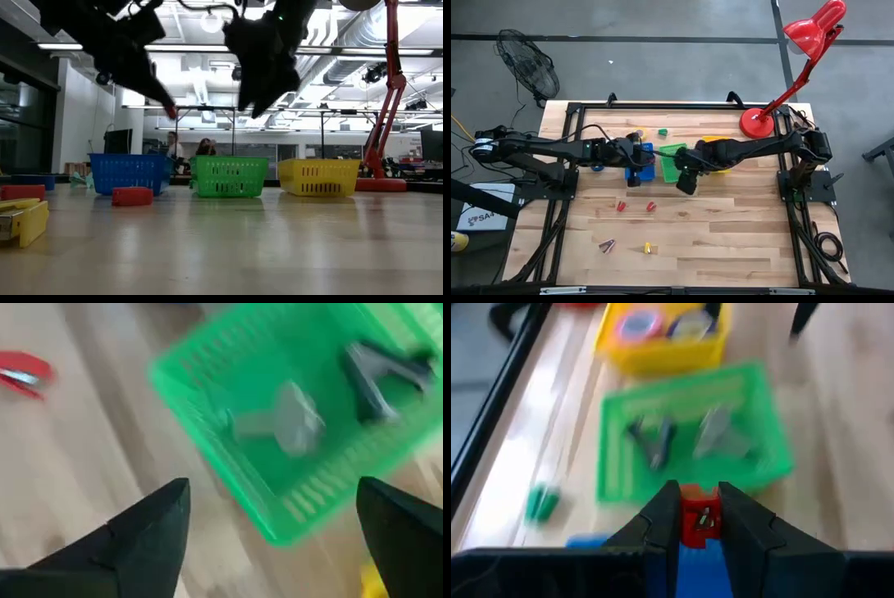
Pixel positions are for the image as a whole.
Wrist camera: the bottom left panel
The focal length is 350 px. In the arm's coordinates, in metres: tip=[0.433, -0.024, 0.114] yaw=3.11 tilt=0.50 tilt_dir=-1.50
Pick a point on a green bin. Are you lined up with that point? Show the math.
Green bin: at (326, 387)
Where the gripper would land: (271, 485)
Offset right in the picture ≈ 0.037 m
Offset up in the picture ≈ 0.064 m
Picture right, in the arm's axes = (cos(yaw), sin(yaw)) = (cos(3.11), sin(3.11)) = (-1.000, 0.032)
Picture up, in the arm's axes = (-sin(yaw), cos(yaw)) = (-0.032, -1.000)
Move = offset right × picture right + offset up × picture up = 0.037 × (-1.000, 0.032) + 0.064 × (-0.032, -1.000) = (-0.039, -0.063) m
Target = tip + move = (0.433, -0.024) + (-0.039, -0.063) = (0.394, -0.087) m
Length of the move = √((-0.039)² + (-0.063)²) = 0.074 m
Lined up (within 0.02 m)? 0.074 ≥ 0.02, so no
